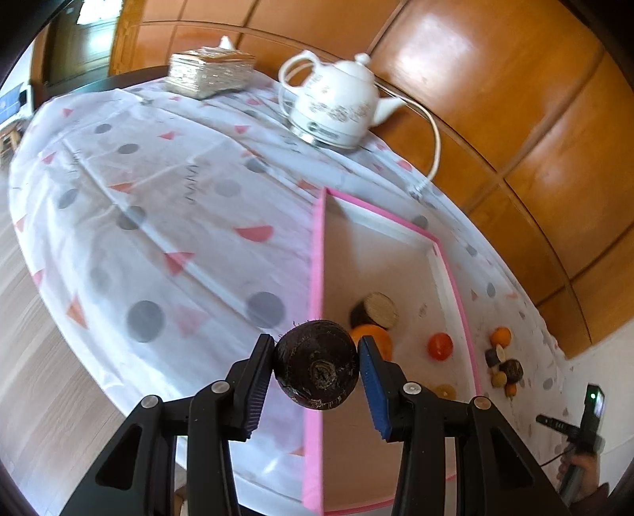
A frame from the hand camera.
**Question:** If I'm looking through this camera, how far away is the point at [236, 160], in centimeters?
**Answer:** ~27.1 centimeters

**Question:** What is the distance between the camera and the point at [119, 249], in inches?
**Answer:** ~5.9 inches

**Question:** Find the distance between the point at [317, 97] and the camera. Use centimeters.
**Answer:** ~32.4 centimeters

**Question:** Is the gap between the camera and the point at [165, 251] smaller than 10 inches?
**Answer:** yes

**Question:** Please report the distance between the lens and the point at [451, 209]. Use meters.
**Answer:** ~0.466 meters

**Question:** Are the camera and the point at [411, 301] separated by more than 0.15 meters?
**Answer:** yes

